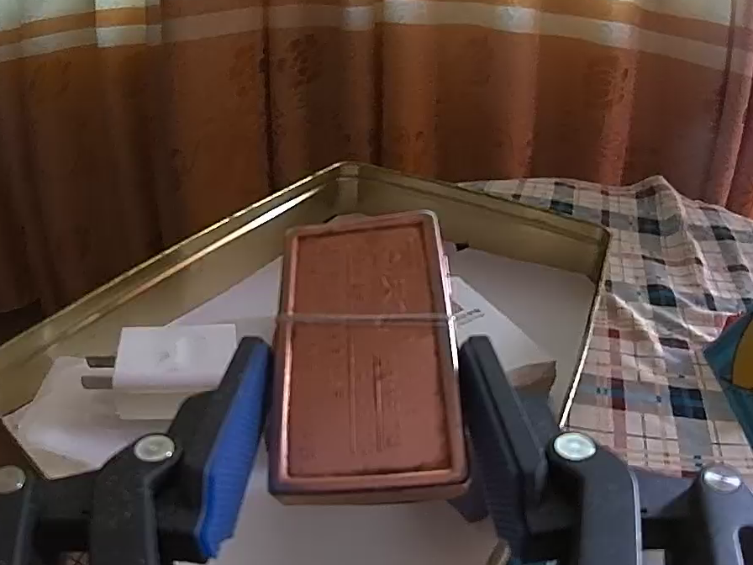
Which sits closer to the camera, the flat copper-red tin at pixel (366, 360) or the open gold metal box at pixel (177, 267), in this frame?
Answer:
the flat copper-red tin
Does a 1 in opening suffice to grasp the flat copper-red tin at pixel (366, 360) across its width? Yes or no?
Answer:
no
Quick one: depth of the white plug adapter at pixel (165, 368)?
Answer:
around 7 in
